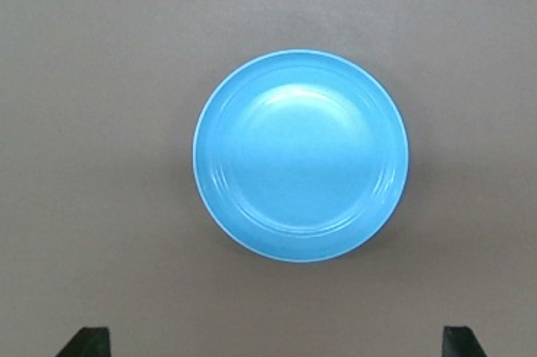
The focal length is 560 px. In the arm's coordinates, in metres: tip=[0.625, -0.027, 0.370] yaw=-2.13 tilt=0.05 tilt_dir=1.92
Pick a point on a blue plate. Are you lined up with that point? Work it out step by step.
Blue plate: at (301, 148)
Spot straight below the gripper: (314, 143)
Error right in the image ≈ -0.013 m
Error up in the image ≈ -0.005 m
Image right, in the arm's axes = (cos(yaw), sin(yaw)) = (cos(-2.13), sin(-2.13)) = (-0.531, -0.848)
Image up, in the arm's axes = (-sin(yaw), cos(yaw)) = (0.848, -0.531)
Move = error right · image right + error up · image up = -0.013 · (-0.531, -0.848) + (-0.005) · (0.848, -0.531) = (0.003, 0.014) m
New position = tip + move = (0.625, -0.027) + (0.003, 0.014) = (0.628, -0.013) m
Length of the move = √(0.003² + 0.014²) = 0.014 m
Lined up (within 0.02 m)? 0.014 < 0.02, so yes
